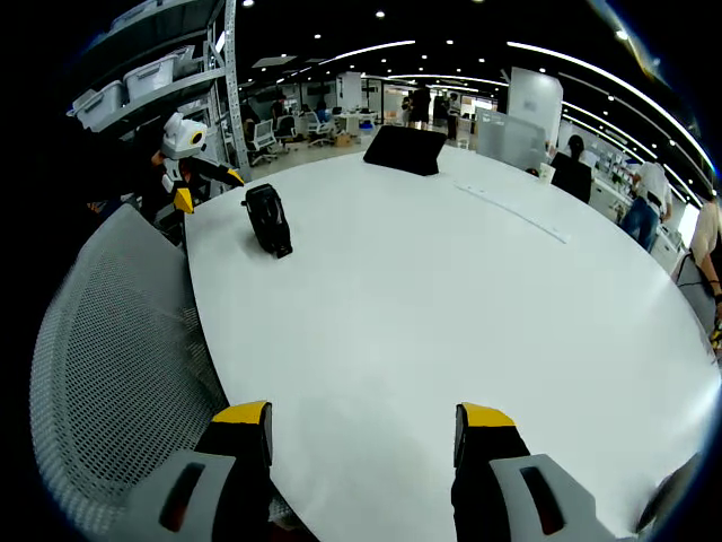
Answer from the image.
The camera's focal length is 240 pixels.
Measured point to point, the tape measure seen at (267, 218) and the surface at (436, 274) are 24 cm apart.
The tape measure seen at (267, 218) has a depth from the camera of 31 cm.
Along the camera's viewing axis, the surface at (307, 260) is 30 cm out.
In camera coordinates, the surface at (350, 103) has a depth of 423 cm.
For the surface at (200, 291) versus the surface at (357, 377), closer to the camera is the surface at (357, 377).
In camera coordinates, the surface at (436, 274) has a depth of 28 cm.
